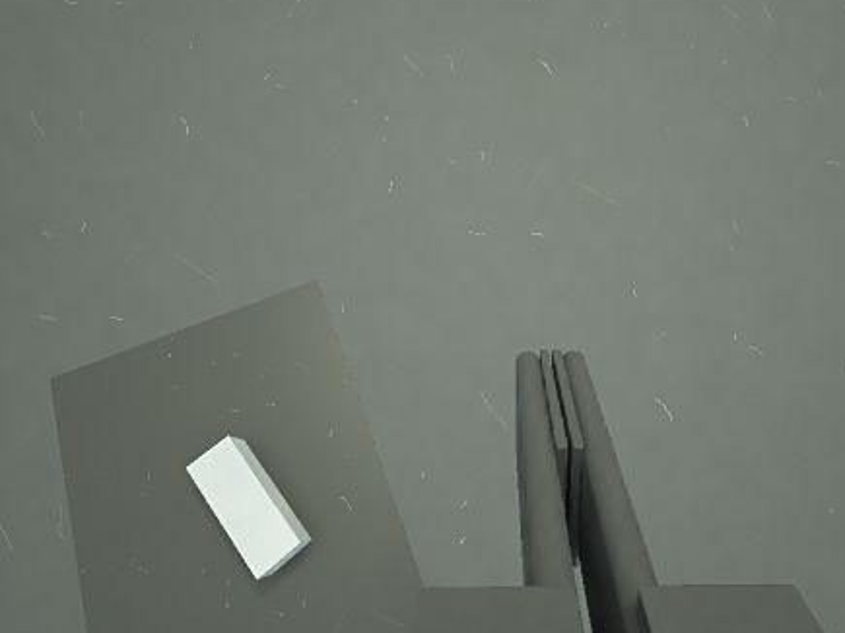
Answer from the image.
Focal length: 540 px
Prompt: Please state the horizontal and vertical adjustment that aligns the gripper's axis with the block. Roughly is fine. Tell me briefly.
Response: The move is 0.17m to the left and 0.20m down.

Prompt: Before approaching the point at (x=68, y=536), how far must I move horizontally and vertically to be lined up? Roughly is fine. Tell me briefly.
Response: Approximately 0.30m to the left and 0.23m down.

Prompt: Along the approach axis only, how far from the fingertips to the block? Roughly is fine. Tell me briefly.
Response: Something like 0.20m.

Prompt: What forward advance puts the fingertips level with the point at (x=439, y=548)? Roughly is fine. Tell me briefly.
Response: The point at (x=439, y=548): 0.20m.

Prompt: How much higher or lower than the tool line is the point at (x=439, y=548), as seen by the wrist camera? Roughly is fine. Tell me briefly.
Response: Shift 0.25m down to line up.

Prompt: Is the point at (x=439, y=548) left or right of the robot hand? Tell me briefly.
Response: Left, no doubt.

